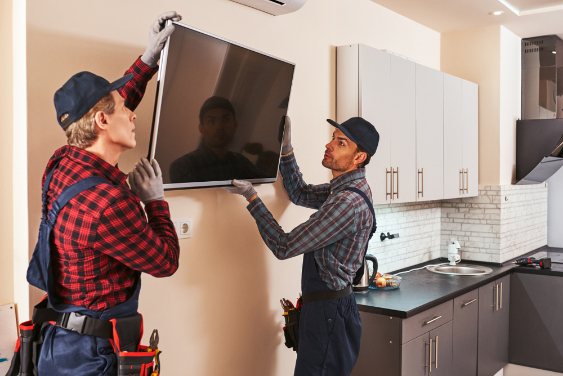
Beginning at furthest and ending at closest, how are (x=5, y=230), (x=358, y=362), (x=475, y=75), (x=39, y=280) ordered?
(x=475, y=75)
(x=358, y=362)
(x=5, y=230)
(x=39, y=280)

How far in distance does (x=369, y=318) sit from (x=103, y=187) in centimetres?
193

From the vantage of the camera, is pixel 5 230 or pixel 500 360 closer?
pixel 5 230

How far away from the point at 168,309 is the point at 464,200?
3279mm

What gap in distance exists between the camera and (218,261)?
2.15 m

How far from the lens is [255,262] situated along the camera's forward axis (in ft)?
7.69

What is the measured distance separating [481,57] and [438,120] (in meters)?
1.09

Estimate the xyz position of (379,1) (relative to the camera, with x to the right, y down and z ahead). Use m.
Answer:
(0.71, -1.35, 3.52)

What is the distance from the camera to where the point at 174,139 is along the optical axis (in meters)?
1.73

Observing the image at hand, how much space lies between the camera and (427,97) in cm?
347

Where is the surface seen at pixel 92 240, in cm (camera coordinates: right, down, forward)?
(-49, 14, 127)

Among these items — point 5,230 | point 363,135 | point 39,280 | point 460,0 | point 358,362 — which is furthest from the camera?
point 460,0

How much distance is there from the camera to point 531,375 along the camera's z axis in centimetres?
406

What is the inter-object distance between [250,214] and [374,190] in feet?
3.16

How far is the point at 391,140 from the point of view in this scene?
3086 millimetres

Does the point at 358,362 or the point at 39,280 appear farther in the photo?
the point at 358,362

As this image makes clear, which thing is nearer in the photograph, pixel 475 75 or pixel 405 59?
pixel 405 59

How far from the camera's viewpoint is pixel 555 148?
13.8 feet

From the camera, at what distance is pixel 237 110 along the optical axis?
6.55ft

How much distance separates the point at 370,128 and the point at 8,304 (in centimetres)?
168

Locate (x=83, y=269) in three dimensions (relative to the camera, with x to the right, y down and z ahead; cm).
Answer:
(-53, 22, 130)

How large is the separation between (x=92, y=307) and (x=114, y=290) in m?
0.07

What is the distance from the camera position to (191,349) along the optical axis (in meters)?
2.03
